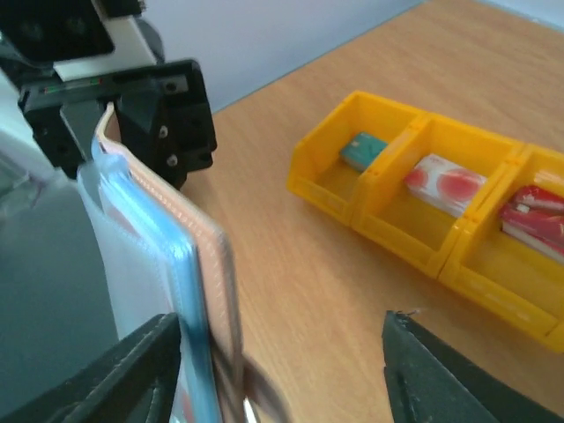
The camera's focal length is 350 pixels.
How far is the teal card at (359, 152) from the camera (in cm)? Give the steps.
Real size ≈ 5.8 cm
Edge pixels: (348, 164), (374, 137)
Apparent size = √((374 − 348)² + (164 − 137)²) = 37 px
Depth = focal length × real size ÷ apparent size = 350 × 5.8 ÷ 37 = 54.9 cm
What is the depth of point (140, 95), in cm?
18.1
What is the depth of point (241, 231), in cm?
52.9
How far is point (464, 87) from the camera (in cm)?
56.8
